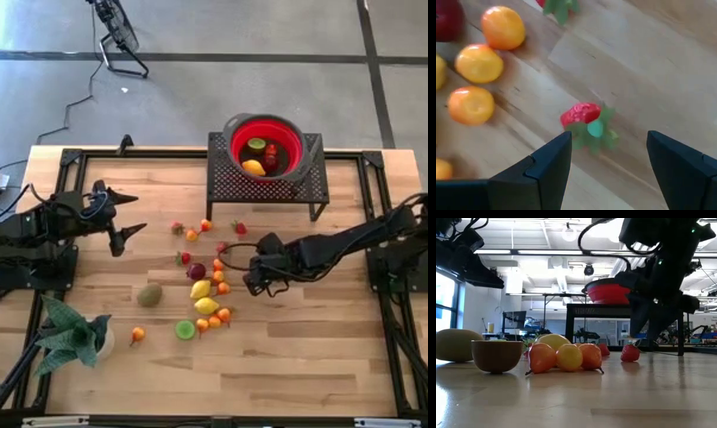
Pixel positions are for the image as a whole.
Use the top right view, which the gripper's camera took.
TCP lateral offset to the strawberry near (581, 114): Left 0.8 in
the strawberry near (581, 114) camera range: 5.5 in
